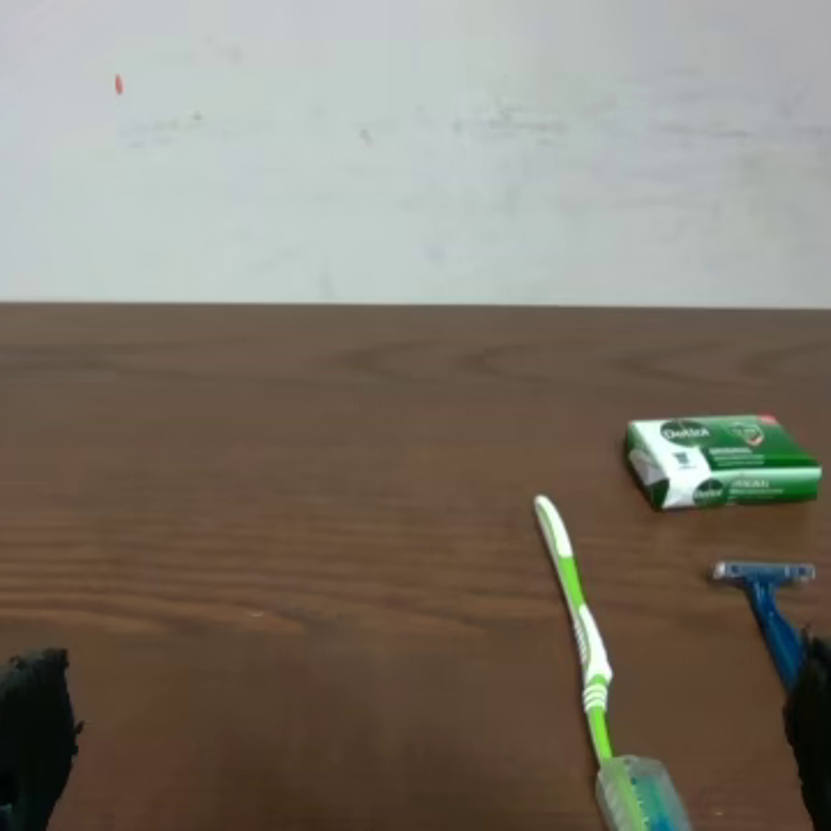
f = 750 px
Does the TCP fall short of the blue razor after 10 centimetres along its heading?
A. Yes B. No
A. Yes
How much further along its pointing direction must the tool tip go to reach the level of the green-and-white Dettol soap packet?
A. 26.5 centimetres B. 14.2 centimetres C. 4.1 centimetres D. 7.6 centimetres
A. 26.5 centimetres
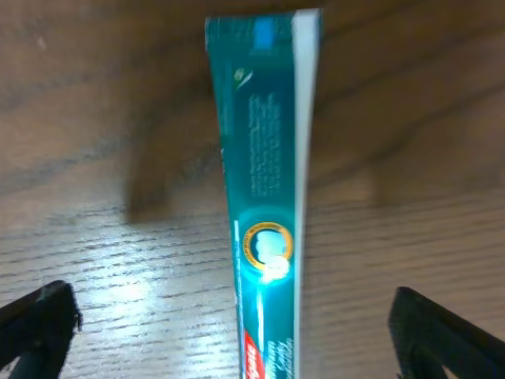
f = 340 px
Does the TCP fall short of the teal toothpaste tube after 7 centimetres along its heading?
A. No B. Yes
A. No
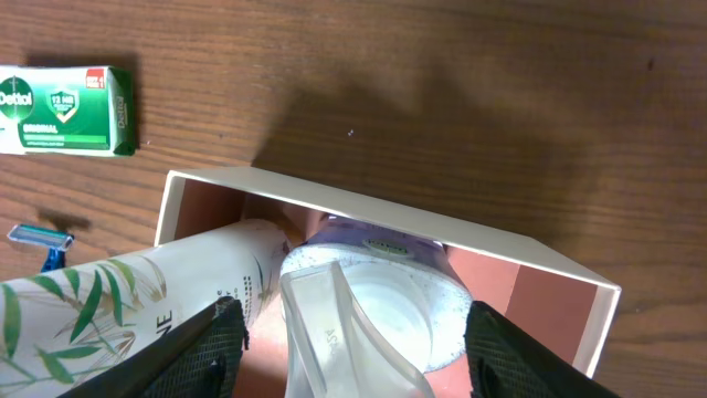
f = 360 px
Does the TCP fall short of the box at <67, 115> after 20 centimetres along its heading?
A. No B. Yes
A. No
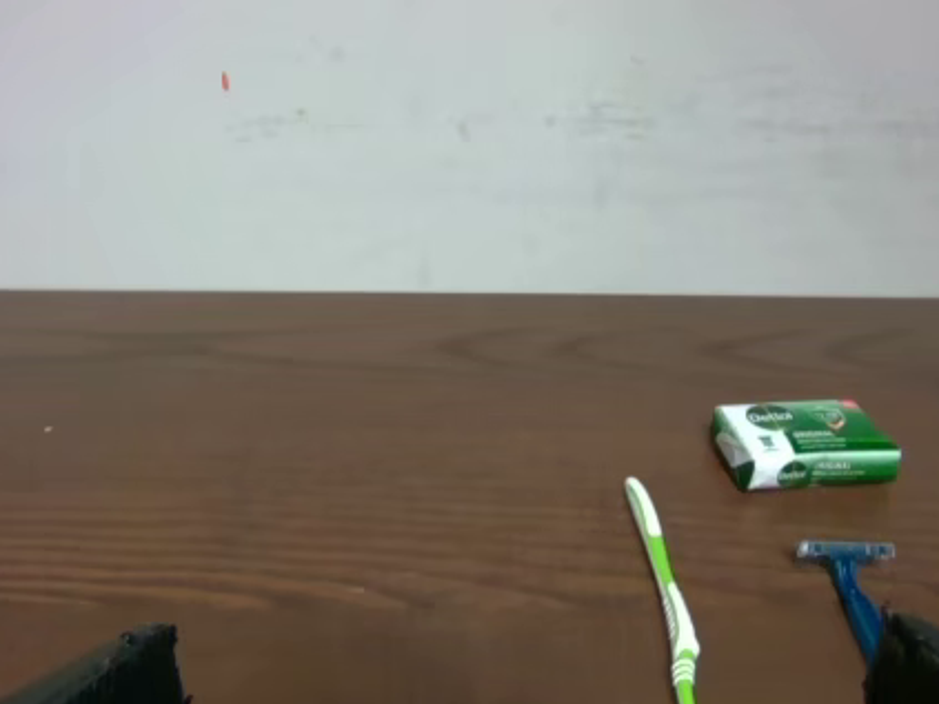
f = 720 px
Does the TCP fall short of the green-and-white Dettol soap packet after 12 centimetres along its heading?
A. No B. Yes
B. Yes
